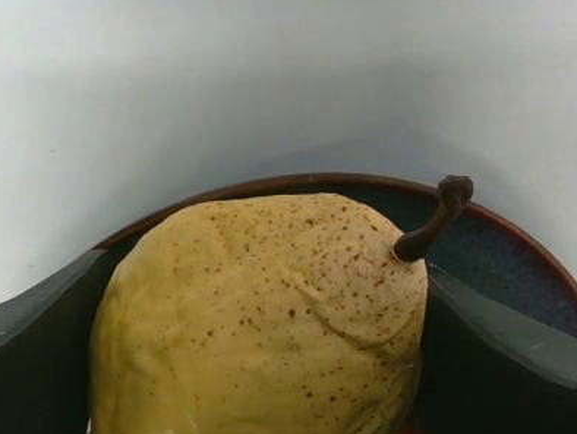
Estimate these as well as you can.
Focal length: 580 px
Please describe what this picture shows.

The picture shows a close view of a brown-speckled yellow pear between two dark gripper fingers, above a dark round dish on a pale surface.

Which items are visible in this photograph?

A speckled yellow pear with a brown stem, a dark round dish with a brownish rim, two dark gripper fingers and a pale surface are visible.

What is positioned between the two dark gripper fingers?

A yellow pear

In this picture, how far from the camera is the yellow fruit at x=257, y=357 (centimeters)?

9.5 cm

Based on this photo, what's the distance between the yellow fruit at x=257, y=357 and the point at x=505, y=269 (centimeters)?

10.6 cm

